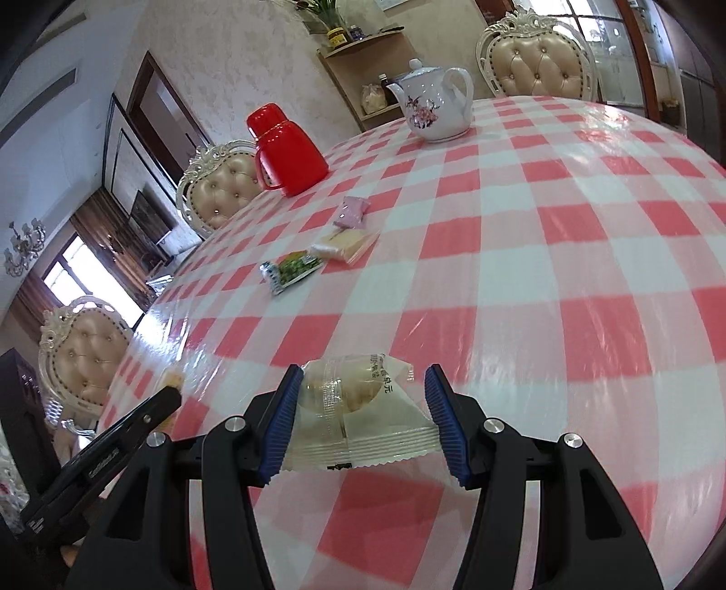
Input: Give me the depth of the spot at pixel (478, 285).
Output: Approximately 18.4 cm.
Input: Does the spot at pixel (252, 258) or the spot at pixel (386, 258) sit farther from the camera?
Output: The spot at pixel (252, 258).
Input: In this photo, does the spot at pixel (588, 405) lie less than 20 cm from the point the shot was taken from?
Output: Yes.
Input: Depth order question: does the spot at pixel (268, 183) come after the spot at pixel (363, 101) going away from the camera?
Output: No.
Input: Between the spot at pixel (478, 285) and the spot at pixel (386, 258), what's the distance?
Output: Approximately 9.9 cm.
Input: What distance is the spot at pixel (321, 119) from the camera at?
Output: Approximately 109.8 cm.
